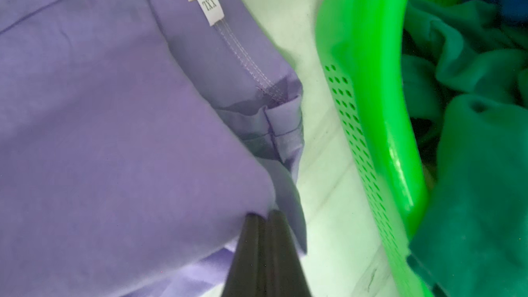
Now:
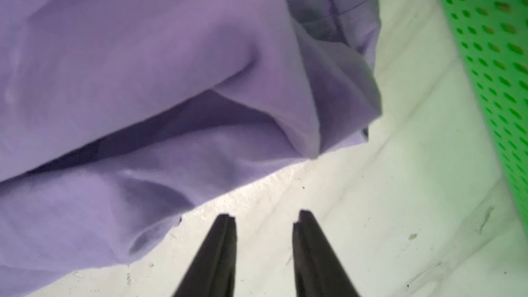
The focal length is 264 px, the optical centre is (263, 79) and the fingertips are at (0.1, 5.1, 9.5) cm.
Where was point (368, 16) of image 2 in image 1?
[296, 139]
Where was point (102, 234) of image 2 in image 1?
out of view
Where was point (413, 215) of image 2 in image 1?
[323, 284]
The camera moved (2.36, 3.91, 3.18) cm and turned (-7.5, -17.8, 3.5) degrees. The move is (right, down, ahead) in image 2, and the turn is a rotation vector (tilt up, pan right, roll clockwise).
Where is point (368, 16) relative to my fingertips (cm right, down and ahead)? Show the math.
Same point in image 1: (296, 139)
Lens distortion: small, but non-square pixels can throw off triangulation
Depth ≈ 13.0 cm
Right of the camera ≈ 5.2 cm
Down from the camera ≈ -2.9 cm
Offset = (right, down, depth) − fingertips = (5.2, -2.9, 13.0) − (0.1, 5.1, 9.5) = (5.1, -8.0, 3.5) cm
Is that point where the fingertips would close? no
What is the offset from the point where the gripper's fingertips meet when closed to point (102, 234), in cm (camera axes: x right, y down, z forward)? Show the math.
Same point in image 1: out of view, so can't triangulate
Depth ≈ 12.5 cm
Right of the camera ≈ -7.6 cm
Down from the camera ≈ 6.9 cm
Offset = (right, down, depth) − fingertips = (-7.6, 6.9, 12.5) − (0.1, 5.1, 9.5) = (-7.7, 1.8, 3.0) cm
Is that point where the fingertips would close? no
